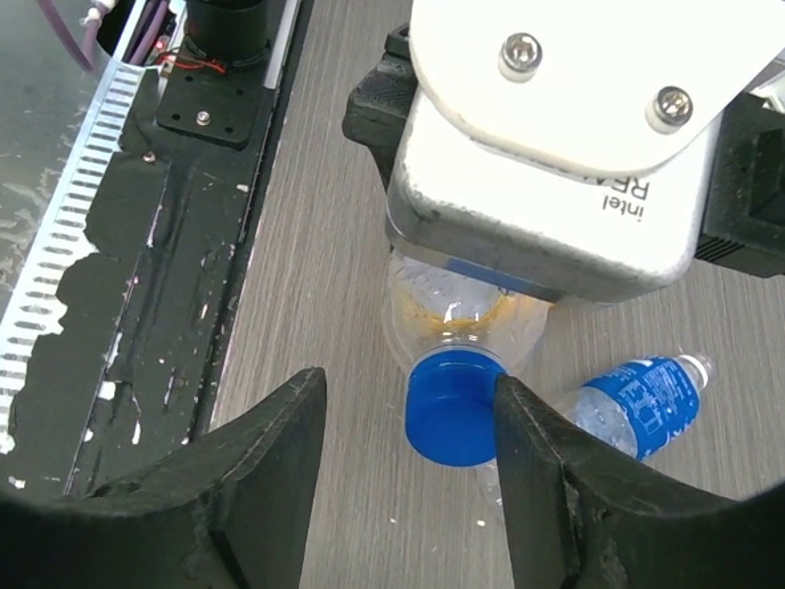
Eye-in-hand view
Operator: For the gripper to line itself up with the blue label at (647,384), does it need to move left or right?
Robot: Right.
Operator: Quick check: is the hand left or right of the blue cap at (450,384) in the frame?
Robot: Left.
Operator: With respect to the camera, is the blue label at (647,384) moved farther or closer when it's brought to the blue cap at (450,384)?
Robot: Closer.
